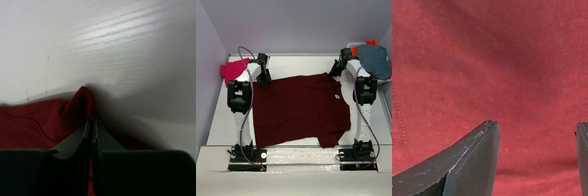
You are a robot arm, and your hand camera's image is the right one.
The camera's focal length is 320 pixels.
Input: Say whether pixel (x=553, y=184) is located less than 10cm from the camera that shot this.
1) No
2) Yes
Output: 1) No
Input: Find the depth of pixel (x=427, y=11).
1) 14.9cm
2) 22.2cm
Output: 1) 14.9cm
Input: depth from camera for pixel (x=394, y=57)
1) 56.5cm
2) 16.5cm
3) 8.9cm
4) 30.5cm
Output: 2) 16.5cm
